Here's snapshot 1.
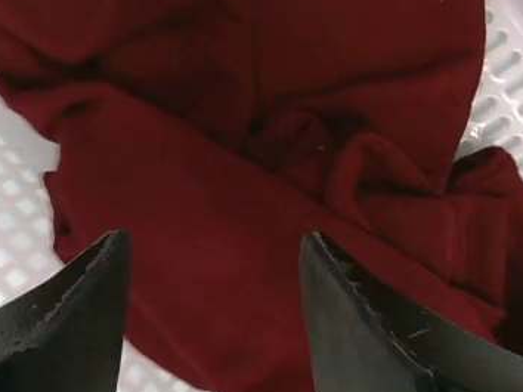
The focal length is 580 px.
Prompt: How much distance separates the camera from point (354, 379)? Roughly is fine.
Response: 0.10 metres.

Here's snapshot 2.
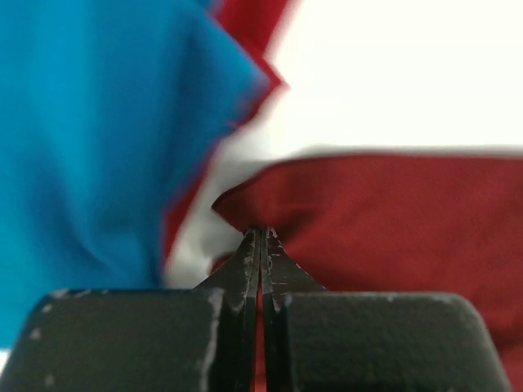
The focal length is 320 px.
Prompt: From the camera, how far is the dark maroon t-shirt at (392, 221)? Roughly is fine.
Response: 0.16 metres.

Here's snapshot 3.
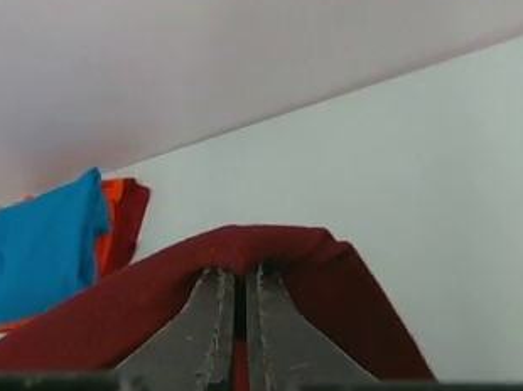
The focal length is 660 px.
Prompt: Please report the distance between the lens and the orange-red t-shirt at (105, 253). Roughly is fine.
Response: 0.89 metres.

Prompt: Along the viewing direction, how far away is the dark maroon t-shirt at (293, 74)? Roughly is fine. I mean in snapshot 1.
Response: 0.24 metres.

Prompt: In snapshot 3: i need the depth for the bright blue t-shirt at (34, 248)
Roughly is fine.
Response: 0.90 metres.

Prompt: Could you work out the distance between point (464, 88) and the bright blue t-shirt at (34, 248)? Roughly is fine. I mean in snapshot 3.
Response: 0.60 metres.

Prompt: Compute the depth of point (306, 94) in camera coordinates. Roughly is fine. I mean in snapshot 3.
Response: 0.87 metres.

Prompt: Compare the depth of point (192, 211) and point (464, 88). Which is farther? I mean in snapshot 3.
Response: Point (192, 211).

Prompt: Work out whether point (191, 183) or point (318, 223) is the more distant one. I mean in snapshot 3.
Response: Point (191, 183).

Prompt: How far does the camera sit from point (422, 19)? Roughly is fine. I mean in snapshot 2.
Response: 0.13 metres.

